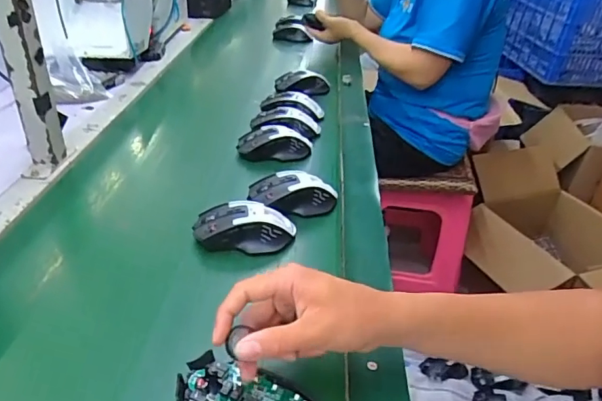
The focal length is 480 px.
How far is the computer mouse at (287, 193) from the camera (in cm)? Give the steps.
Opposite edges: (249, 185), (337, 201)
Real size ≈ 11.4 cm
Size in pixels = sqrt((337 - 249)^2 + (201 - 185)^2) = 89 px
Depth = focal length * real size / size in pixels = 480 * 11.4 / 89 = 61.5 cm
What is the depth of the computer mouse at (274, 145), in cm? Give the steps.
Opposite edges: (237, 143), (312, 144)
Real size ≈ 11.7 cm
Size in pixels = sqrt((312 - 237)^2 + (144 - 143)^2) = 75 px
Depth = focal length * real size / size in pixels = 480 * 11.7 / 75 = 74.9 cm
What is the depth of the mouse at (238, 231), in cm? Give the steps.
Opposite edges: (194, 224), (297, 233)
Real size ≈ 12.1 cm
Size in pixels = sqrt((297 - 194)^2 + (233 - 224)^2) = 103 px
Depth = focal length * real size / size in pixels = 480 * 12.1 / 103 = 56.4 cm
